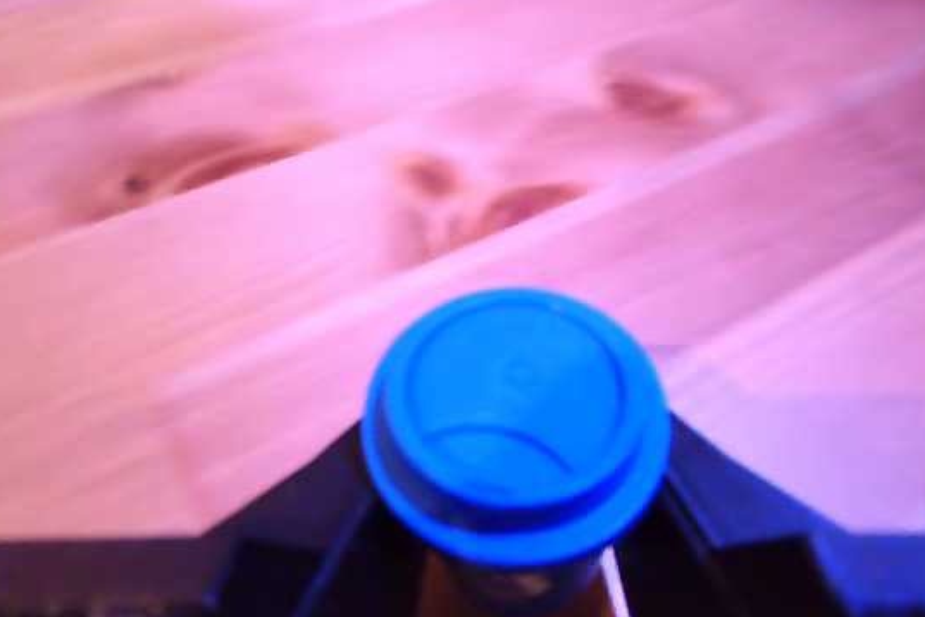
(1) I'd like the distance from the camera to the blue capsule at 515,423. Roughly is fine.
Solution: roughly 9 centimeters
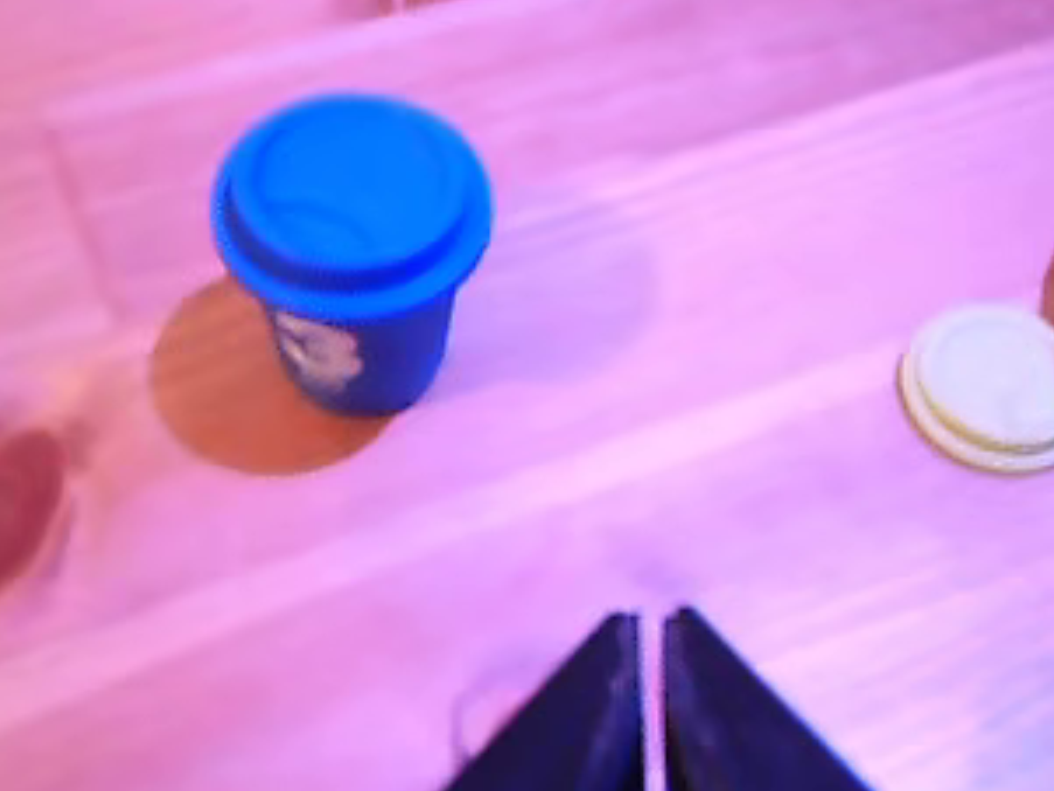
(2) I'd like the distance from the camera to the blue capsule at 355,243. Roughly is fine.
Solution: roughly 20 centimeters
